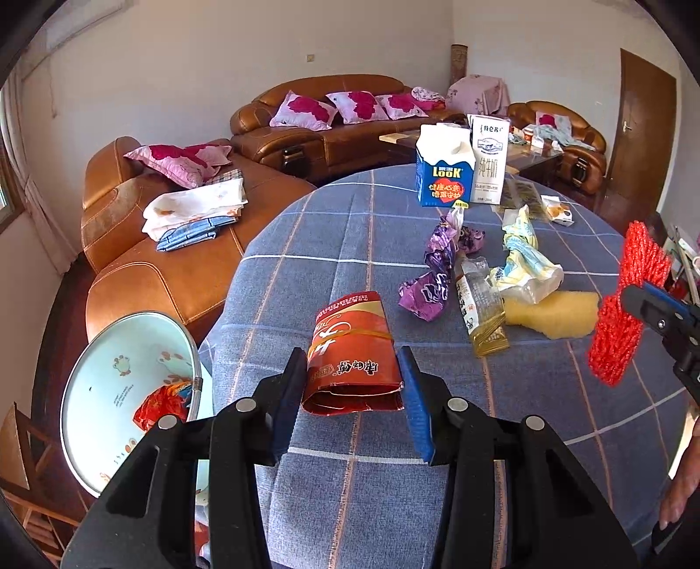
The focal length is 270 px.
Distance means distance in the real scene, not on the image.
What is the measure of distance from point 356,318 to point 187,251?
0.78m

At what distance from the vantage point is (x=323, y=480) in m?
0.12

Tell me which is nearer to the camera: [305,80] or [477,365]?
[477,365]

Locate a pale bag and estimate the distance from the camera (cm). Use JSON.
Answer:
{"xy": [525, 267], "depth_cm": 17.8}

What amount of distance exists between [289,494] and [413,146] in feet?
4.75

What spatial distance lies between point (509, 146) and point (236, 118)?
2097 millimetres

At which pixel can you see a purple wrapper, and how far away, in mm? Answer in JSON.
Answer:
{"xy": [431, 280], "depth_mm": 224}

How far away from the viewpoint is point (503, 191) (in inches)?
14.60

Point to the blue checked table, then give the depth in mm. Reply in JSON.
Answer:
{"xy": [306, 245], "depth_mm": 286}

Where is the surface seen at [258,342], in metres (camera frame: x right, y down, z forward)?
(-0.069, 0.042, 0.194)

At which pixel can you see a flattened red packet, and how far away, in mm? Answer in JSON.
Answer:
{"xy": [352, 350], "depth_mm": 116}

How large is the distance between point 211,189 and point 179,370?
875 millimetres

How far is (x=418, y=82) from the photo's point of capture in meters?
2.77

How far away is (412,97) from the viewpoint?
228.8cm

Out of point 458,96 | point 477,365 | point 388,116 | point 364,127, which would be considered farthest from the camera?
point 458,96

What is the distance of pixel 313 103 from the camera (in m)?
1.83

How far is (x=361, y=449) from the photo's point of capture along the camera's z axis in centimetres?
13.2

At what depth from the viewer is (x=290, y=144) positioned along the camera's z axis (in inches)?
61.80

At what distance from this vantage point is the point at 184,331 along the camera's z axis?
223 mm

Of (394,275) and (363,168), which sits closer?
(394,275)

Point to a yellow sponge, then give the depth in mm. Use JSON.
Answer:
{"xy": [554, 313], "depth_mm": 176}

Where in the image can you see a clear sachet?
[479,307]

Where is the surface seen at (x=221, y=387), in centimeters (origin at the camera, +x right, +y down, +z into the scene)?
(-9.5, 7.3, 17.2)
